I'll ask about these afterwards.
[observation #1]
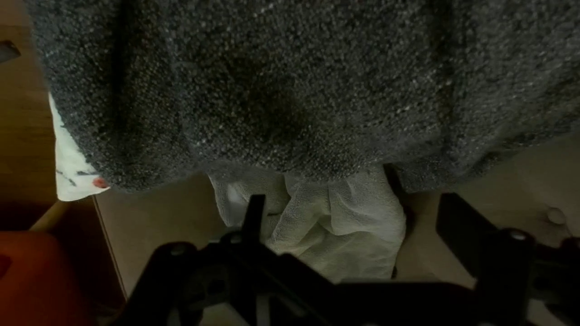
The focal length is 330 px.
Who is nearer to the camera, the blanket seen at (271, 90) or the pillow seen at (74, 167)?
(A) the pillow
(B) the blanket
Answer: (B)
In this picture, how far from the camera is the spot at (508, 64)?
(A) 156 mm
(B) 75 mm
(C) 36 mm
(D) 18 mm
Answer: (A)
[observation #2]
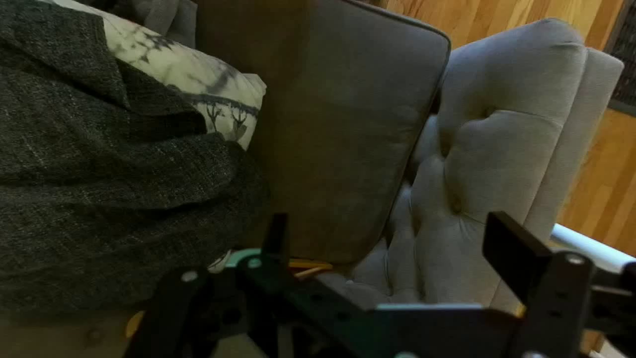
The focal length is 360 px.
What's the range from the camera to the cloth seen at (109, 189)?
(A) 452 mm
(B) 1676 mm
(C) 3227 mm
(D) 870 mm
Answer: (A)
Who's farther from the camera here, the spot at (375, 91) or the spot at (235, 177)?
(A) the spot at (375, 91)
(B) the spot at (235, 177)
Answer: (A)
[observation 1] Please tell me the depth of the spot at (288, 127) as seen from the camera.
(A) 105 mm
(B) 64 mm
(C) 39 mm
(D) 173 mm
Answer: (D)
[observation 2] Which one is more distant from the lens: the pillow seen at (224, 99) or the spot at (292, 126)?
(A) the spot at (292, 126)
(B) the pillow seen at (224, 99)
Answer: (A)
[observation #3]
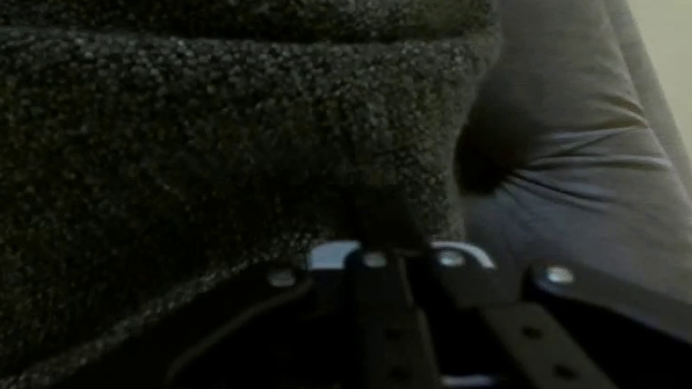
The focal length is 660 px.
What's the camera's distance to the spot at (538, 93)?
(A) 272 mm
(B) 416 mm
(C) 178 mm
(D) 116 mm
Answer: (B)
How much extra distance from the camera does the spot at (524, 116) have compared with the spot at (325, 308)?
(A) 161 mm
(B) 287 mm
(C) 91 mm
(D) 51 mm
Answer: (B)
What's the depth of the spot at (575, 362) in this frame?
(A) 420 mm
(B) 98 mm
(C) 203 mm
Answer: (B)
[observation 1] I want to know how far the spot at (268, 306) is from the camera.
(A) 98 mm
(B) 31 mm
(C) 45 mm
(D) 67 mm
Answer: (A)
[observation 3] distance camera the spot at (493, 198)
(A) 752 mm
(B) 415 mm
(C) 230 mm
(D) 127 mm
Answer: (B)
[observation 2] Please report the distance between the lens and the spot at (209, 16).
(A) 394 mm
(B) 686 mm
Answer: (B)
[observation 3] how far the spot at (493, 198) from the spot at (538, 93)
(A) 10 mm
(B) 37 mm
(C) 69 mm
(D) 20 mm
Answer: (C)
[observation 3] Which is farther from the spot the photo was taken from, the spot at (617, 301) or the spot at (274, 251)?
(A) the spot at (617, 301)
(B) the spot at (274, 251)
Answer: (B)
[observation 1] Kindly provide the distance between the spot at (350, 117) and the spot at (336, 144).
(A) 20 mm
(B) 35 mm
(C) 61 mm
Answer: (A)
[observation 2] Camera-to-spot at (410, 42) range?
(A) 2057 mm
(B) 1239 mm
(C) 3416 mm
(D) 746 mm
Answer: (D)
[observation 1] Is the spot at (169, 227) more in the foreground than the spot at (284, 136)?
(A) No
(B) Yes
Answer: (A)
